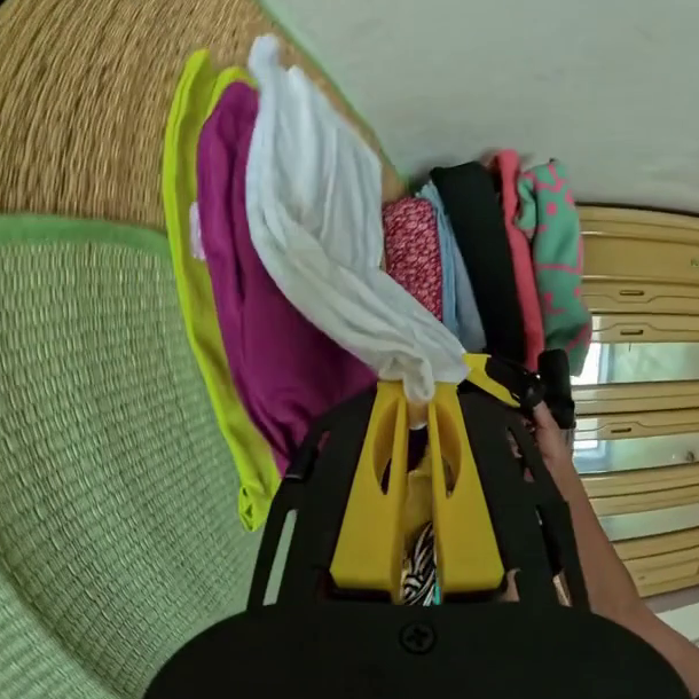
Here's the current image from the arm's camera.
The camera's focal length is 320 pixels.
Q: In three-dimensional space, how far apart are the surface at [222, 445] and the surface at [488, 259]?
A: The distance is about 63.6 centimetres.
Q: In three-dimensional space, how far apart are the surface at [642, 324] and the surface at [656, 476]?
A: The distance is about 66.0 centimetres.
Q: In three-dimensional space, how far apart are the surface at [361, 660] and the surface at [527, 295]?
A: The distance is about 74.3 centimetres.
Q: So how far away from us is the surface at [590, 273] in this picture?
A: Looks like 81.6 centimetres.
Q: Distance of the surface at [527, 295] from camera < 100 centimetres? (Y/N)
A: Y
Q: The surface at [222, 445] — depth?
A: I'd say 27.3 centimetres.
